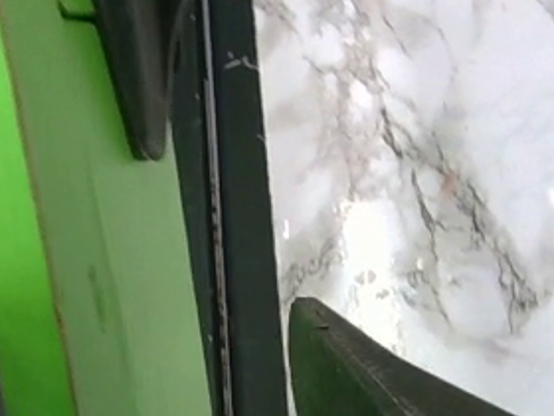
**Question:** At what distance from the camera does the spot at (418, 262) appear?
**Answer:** about 38.4 centimeters

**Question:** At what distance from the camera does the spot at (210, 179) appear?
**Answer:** about 45.0 centimeters

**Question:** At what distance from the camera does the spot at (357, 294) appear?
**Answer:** about 39.0 centimeters

